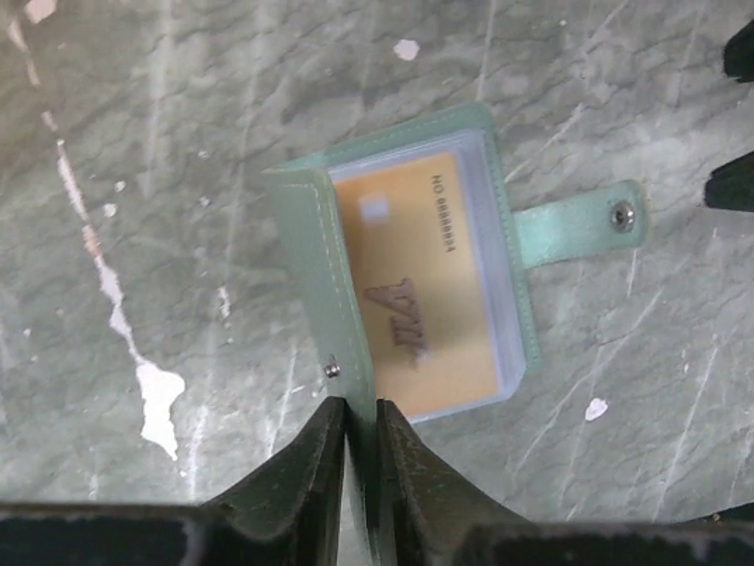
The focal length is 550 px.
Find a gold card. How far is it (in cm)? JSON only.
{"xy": [417, 287], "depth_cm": 18.5}
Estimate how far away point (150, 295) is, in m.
0.19
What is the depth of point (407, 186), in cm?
17.5
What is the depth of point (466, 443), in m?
0.23
